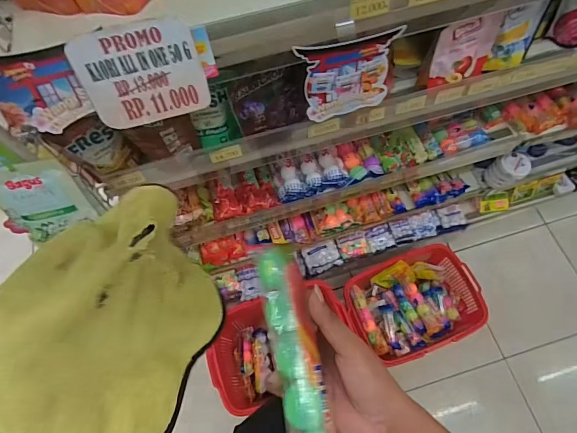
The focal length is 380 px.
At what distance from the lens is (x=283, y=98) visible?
24.12 inches

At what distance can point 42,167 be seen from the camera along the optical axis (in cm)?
46.9

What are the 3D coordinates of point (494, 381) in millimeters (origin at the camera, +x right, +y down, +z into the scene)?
(680, 543, 1240)

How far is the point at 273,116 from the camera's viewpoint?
620 mm

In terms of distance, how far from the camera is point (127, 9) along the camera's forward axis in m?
0.498

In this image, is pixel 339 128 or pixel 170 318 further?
pixel 339 128

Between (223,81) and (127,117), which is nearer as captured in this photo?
(127,117)

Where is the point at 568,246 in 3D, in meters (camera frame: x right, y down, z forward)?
(1.085, 0.115, 1.443)

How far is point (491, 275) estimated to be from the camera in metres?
1.342

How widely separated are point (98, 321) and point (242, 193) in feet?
1.944

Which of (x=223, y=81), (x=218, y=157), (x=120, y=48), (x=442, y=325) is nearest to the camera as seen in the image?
(x=120, y=48)

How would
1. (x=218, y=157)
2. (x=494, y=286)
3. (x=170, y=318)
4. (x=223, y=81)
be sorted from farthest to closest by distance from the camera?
(x=494, y=286) > (x=218, y=157) > (x=223, y=81) > (x=170, y=318)

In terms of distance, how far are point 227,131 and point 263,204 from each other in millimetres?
238

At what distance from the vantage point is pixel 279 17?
0.446 meters

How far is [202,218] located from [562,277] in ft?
4.153

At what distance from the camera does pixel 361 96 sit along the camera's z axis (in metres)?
0.479

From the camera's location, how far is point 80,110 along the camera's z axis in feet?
1.466

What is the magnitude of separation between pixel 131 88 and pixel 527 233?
139.4cm

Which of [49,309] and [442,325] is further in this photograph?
[442,325]

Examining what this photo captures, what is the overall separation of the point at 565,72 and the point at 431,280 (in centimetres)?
73.7

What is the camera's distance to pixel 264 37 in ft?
1.504

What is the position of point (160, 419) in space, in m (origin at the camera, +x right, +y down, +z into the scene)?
(-0.100, 0.159, 0.302)

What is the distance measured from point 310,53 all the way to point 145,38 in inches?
6.96
